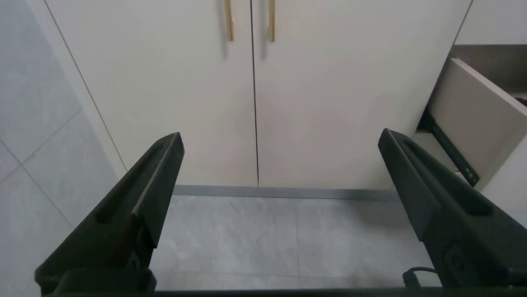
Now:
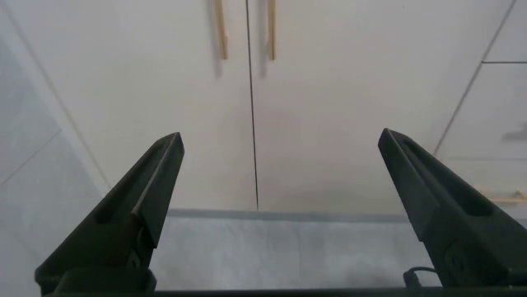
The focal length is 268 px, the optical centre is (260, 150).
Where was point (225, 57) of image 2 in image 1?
[231, 39]
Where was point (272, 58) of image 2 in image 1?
[272, 41]
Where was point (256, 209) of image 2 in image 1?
[257, 185]
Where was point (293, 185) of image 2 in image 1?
[290, 161]
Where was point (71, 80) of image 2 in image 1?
[95, 61]
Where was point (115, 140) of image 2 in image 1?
[131, 117]
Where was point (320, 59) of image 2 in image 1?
[313, 42]
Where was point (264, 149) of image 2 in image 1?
[264, 126]
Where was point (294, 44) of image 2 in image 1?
[291, 29]
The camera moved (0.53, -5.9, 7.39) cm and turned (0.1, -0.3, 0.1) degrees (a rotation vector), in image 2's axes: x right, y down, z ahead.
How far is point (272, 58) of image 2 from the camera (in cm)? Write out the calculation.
Same point in image 1: (272, 41)
Lens distortion: small
Without the rotation = (272, 41) rotated by (-0.1, 0.3, -0.1) degrees = (273, 41)
Parallax in y = 41 − 58 = -17 px
Pixels from centre = 41 − 150 = -109 px
Depth = (focal length × move down − pixels from centre × move ahead) / parallax = (268 × (-5.9) − (-109) × 7.39) / (-17) = (-1581.2 − (-805.51)) / (-17) = -775.69 / (-17) = 45.6 cm
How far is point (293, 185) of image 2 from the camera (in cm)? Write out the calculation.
Same point in image 1: (290, 161)
Lens distortion: small
Without the rotation = (290, 161) rotated by (-0.1, 0.3, -0.1) degrees = (291, 161)
Parallax in y = 161 − 185 = -24 px
Pixels from centre = 161 − 150 = 11 px
Depth = (focal length × move down − pixels from centre × move ahead) / parallax = (268 × (-5.9) − 11 × 7.39) / (-24) = (-1581.2 − 81.29) / (-24) = -1662.49 / (-24) = 69.3 cm
